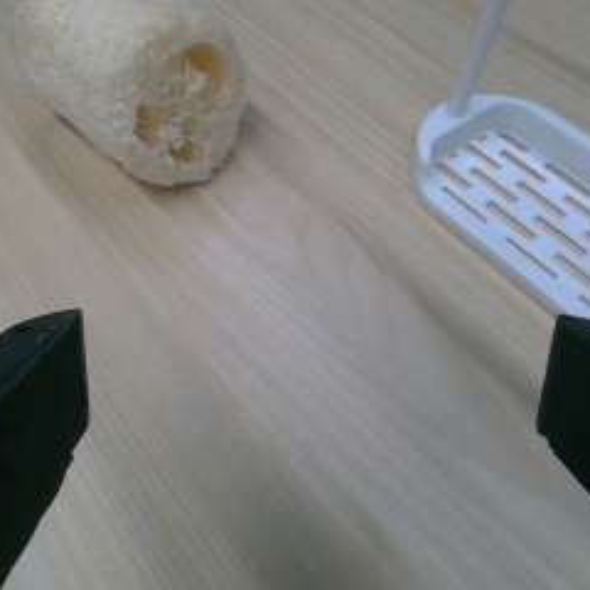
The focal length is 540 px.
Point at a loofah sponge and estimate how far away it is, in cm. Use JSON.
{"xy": [131, 67], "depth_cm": 16.8}
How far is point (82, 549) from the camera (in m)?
0.142
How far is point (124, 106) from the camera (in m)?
0.173
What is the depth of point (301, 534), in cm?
14.4
